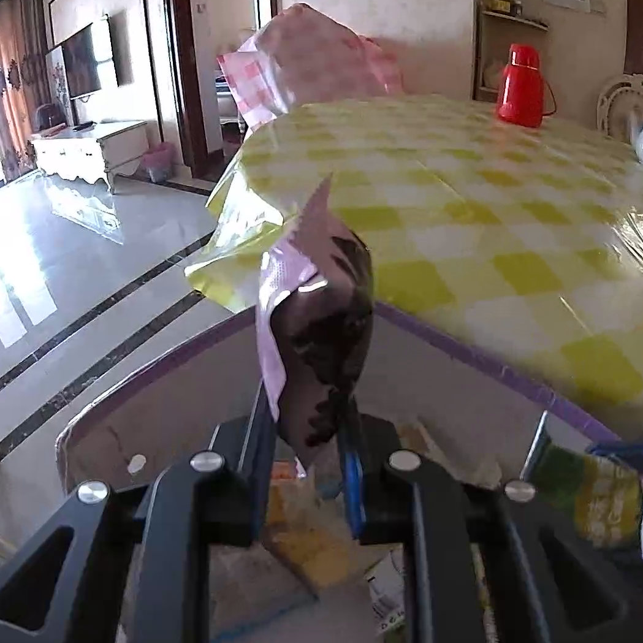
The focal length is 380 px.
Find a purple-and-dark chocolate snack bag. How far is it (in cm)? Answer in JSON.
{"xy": [314, 318], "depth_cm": 7.8}
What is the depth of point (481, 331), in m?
0.243
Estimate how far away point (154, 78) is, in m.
2.451
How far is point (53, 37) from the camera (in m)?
3.003
